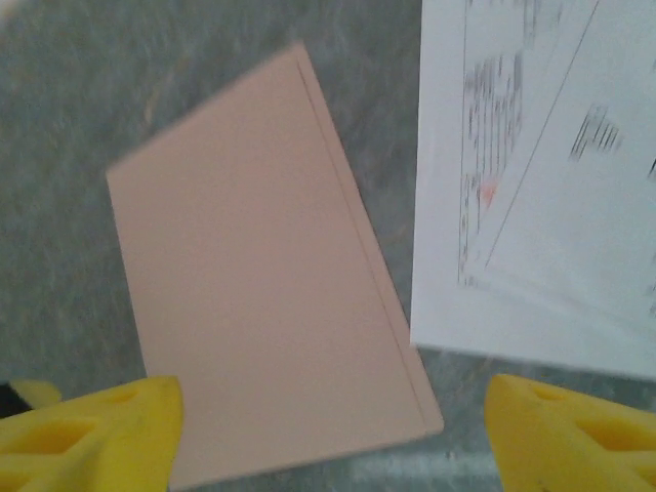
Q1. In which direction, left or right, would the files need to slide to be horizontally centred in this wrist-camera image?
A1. left

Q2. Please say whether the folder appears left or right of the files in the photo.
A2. left

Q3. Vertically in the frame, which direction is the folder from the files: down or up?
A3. down

